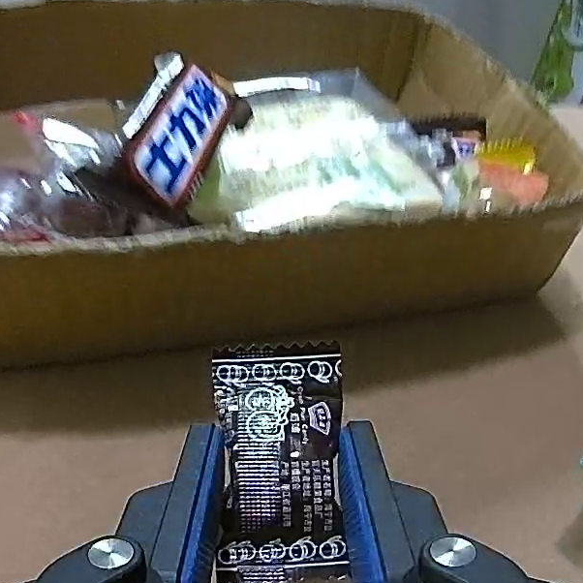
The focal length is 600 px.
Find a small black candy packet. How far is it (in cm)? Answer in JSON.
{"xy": [279, 475], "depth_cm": 11.3}
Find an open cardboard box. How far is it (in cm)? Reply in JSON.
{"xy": [195, 281], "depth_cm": 16.4}
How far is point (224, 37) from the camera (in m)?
0.284
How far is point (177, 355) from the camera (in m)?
0.197
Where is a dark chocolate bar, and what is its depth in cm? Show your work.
Location: (182, 141)
Edges: (131, 113), (213, 157)
Size in the image = sqrt((213 - 131)^2 + (157 - 113)^2) = 93 px
True size: about 2.7 cm
Depth = focal length * true size / size in the image = 600 * 2.7 / 93 = 17.4 cm
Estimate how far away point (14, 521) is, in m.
0.147
